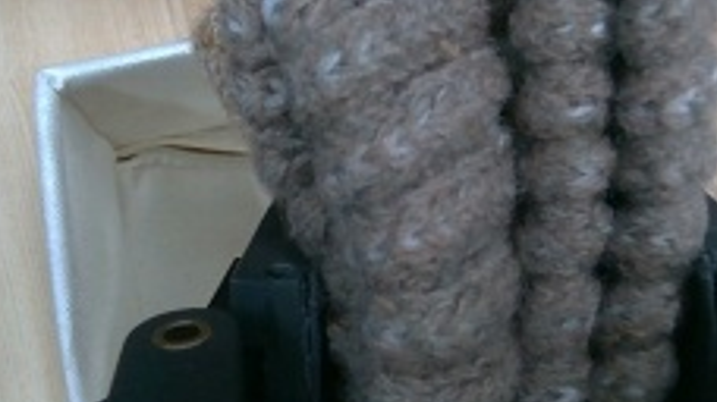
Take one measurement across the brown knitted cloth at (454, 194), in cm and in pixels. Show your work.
Real span ≈ 4.8 cm
Edges: (275, 194), (699, 194)
Span in pixels = 699 − 275 = 424 px
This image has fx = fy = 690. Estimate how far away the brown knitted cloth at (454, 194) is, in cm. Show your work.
Depth = focal length × real span ÷ span in pixels = 690 × 4.8 ÷ 424 = 7.8 cm
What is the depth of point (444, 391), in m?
0.072
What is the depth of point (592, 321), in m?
0.078
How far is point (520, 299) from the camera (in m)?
0.077
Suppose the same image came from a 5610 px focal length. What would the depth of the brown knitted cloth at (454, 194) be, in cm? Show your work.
Depth = focal length × real span ÷ span in pixels = 5610 × 4.8 ÷ 424 = 63.5 cm
